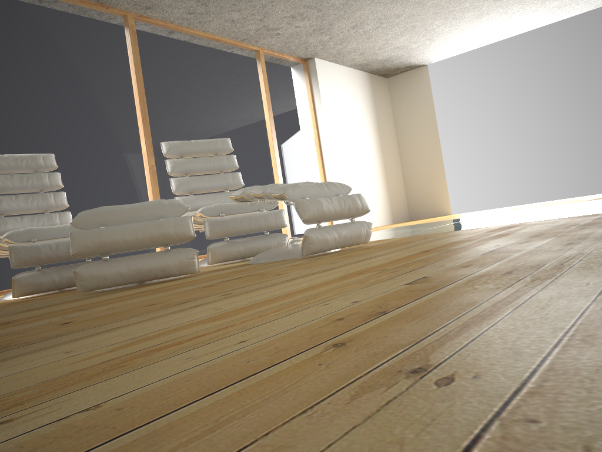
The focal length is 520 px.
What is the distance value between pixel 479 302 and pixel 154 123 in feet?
15.4

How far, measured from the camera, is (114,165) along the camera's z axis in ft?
15.3

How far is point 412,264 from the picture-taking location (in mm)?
1533

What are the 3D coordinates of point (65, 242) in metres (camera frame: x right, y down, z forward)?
(-1.35, 0.19, 2.99)

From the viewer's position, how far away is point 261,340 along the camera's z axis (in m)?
0.77

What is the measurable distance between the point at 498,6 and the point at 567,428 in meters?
6.89

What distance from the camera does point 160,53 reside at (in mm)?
5245

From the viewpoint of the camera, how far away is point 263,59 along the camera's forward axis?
650cm

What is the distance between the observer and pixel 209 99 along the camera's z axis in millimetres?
5701

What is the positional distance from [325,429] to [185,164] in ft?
12.1

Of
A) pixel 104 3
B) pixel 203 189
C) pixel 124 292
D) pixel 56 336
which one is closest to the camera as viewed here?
pixel 56 336

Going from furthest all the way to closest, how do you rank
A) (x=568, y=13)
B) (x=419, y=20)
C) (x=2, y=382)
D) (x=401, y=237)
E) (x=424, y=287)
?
(x=568, y=13)
(x=419, y=20)
(x=401, y=237)
(x=424, y=287)
(x=2, y=382)

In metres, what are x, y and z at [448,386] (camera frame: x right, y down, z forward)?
(0.13, 0.15, 0.45)

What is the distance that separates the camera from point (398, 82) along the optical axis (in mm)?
8737

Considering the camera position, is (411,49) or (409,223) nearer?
(409,223)

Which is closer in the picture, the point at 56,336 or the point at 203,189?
the point at 56,336

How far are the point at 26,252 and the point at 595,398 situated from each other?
3.00 meters

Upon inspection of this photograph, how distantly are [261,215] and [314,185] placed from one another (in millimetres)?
649

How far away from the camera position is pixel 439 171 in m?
8.40

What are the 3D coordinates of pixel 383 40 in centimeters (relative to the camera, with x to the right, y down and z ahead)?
(110, -225, 693)

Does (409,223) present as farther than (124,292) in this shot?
Yes

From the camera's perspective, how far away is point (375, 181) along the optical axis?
316 inches

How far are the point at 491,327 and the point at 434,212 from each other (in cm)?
810
